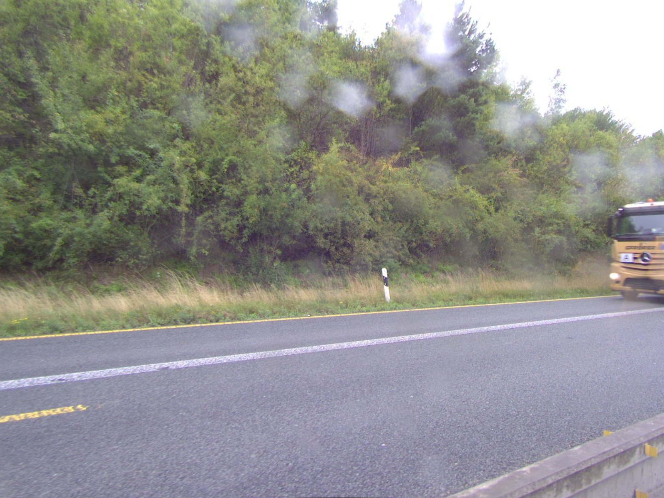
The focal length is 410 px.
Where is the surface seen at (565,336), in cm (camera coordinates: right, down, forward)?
(413, 149, 711)

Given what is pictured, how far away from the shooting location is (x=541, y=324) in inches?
323

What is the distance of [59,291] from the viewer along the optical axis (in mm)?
9308

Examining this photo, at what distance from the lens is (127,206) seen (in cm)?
1116

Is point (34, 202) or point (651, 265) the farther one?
point (651, 265)

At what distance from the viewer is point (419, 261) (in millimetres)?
16024

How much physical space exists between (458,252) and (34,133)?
15.4 meters

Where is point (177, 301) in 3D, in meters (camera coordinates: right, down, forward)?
(-3.34, 1.09, 8.96)

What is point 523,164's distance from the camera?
24.3 metres

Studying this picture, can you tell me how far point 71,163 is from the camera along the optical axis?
11.4m

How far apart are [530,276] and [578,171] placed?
710 inches

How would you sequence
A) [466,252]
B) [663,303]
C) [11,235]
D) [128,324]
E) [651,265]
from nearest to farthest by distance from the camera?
[128,324] < [11,235] < [663,303] < [651,265] < [466,252]

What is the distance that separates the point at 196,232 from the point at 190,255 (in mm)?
918

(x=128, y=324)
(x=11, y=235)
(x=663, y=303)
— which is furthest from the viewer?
(x=663, y=303)

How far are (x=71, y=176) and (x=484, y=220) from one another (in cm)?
1463

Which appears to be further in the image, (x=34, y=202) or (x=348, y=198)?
(x=348, y=198)

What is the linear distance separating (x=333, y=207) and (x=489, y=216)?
7328 millimetres

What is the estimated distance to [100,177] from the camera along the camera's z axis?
11529 mm

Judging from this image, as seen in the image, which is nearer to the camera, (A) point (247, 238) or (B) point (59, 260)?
(B) point (59, 260)

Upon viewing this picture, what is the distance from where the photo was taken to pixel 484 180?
2053cm

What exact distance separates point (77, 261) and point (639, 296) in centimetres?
1746

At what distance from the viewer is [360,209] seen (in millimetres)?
14882

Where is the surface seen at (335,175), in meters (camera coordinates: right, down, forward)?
(0.11, -2.41, 13.99)
